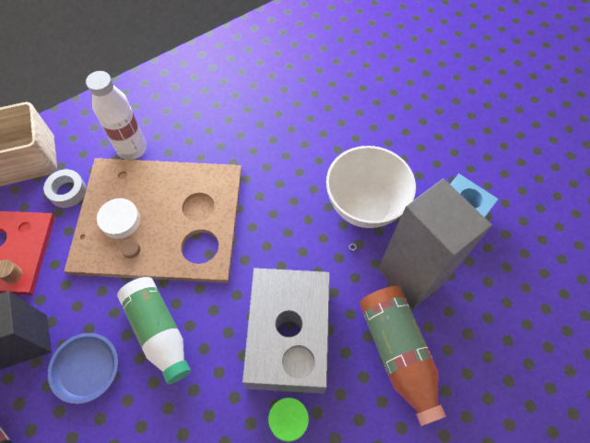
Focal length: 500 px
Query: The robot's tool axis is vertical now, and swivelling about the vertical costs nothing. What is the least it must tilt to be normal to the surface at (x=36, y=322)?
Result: 90°
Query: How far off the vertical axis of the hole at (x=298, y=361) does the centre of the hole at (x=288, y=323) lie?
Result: 5 cm
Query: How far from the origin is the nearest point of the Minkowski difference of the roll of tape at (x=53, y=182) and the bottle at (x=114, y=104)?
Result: 6 cm
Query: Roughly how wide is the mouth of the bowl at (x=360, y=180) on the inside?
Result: 11 cm
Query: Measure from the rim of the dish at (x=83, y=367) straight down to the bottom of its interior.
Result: 1 cm
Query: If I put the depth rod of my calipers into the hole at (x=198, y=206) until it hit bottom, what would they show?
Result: 1 cm
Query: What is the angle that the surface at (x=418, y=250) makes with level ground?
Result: 90°
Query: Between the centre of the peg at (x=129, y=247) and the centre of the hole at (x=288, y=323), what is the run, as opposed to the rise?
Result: 24 cm
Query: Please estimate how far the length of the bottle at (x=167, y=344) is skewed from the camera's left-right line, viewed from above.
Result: 59°
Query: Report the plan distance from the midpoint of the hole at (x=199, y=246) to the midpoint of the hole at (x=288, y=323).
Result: 17 cm
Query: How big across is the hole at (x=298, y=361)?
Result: 4 cm
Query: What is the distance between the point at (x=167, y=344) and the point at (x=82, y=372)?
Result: 12 cm
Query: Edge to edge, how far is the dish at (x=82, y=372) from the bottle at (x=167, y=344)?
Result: 3 cm
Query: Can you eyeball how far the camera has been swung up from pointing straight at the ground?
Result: 26°
